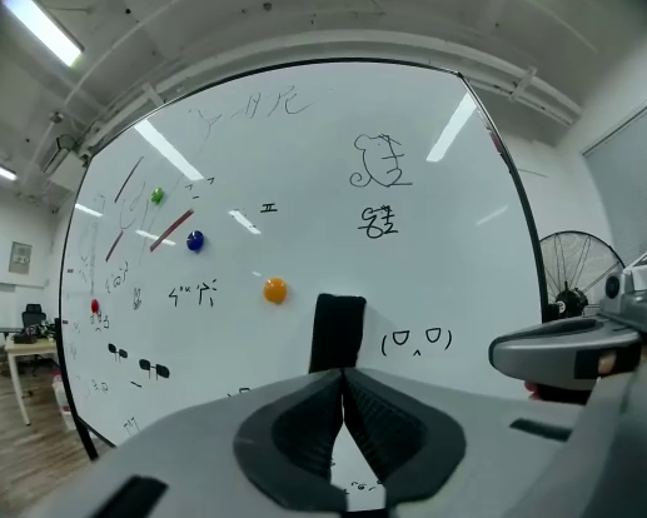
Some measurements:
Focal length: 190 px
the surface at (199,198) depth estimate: 27.2 cm.
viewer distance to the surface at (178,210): 27.2 cm.
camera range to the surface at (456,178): 24.3 cm.
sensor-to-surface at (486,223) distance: 22.4 cm.
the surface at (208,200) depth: 26.9 cm.
